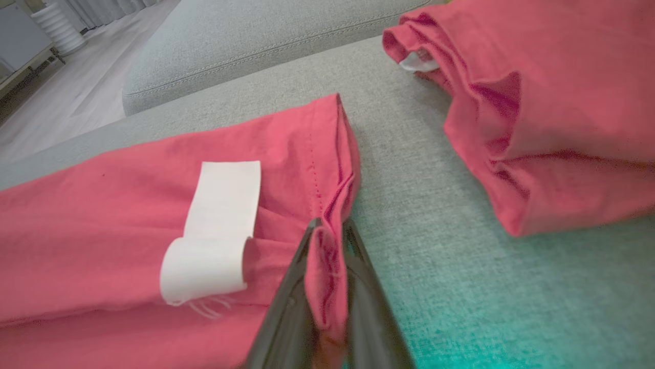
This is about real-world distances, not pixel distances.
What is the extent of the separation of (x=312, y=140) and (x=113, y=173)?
107mm

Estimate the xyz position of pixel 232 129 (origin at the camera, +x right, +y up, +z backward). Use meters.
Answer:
(-0.048, 0.038, -0.127)

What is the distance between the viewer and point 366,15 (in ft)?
1.118

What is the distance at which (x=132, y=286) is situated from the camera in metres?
0.093

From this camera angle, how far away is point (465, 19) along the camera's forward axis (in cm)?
10.0

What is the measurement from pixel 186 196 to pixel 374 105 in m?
0.112

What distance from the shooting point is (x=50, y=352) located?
0.305ft

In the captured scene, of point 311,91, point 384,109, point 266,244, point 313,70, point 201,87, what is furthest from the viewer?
point 201,87

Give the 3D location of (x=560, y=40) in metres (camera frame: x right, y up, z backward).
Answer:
(0.088, 0.062, -0.090)

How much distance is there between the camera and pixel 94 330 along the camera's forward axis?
9.4cm

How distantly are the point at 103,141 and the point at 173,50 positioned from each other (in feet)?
0.852

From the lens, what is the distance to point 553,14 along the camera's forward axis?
0.104 meters

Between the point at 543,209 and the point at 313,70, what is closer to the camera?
the point at 543,209

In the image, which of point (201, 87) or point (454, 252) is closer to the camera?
point (454, 252)

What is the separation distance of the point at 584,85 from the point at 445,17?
5.8 cm

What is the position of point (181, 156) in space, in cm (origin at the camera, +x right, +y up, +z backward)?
(-7.1, 2.4, -12.2)

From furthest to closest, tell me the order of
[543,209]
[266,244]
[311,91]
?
[311,91] > [266,244] > [543,209]

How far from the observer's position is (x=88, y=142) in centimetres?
21.5

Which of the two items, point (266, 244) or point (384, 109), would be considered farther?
point (384, 109)

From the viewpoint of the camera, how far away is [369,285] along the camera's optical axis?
6.8cm

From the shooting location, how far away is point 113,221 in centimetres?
11.2

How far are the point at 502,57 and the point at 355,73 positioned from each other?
115 mm

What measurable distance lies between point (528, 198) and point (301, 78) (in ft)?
0.572
